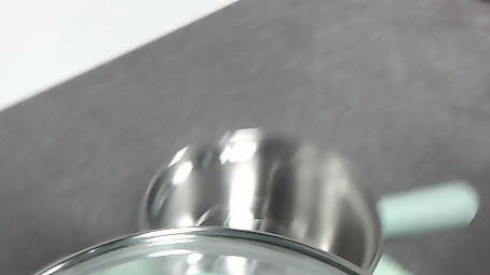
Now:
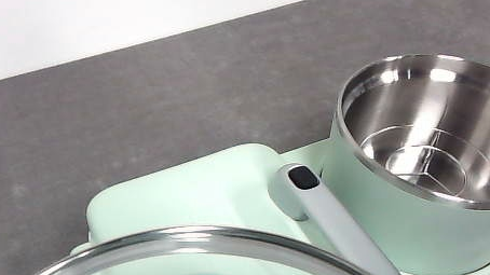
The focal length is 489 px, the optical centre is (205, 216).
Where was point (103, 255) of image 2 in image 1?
moved
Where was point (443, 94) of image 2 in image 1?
[255, 169]
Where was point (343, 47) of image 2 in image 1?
[173, 101]
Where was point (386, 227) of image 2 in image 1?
out of view
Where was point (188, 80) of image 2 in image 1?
[9, 169]
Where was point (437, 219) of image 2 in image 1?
out of view
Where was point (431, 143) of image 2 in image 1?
[257, 219]
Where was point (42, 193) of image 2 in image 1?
out of view
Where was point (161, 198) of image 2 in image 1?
out of view
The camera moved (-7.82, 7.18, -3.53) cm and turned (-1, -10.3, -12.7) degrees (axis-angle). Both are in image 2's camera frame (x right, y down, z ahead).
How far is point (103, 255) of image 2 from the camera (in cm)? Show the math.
Same point in image 1: it moved, so can't triangulate
Depth by eye ≈ 17.6 cm
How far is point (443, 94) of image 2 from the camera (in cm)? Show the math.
Same point in image 1: (255, 169)
Lens distortion: small
Corrected for the turn = (255, 169) rotated by (1, 10.3, 12.7) degrees = (357, 181)
Shift in y = 181 - 94 = 87 px
Pixels from centre = 181 - 216 = -35 px
Depth = (focal length * move down - pixels from centre * move ahead) / shift = (489 * 7.18 - (-35) * (-3.53)) / 87 = (3511.02 - 123.55) / 87 = 3387.47 / 87 = 38.9 cm
